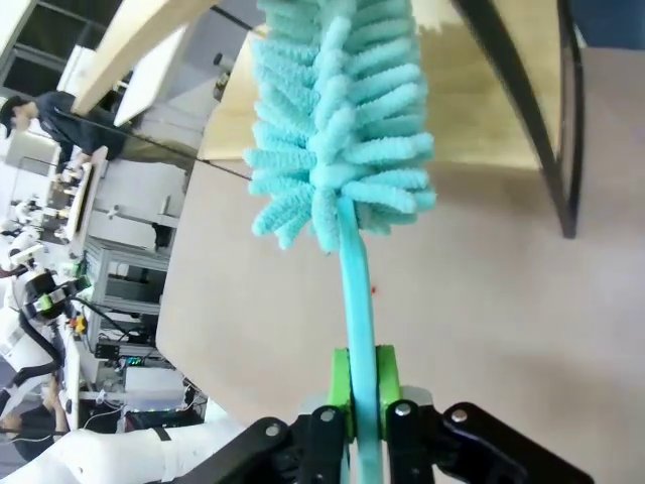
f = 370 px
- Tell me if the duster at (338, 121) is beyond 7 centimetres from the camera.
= Yes
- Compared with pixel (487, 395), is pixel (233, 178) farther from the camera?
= Yes
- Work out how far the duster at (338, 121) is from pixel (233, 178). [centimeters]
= 55.4
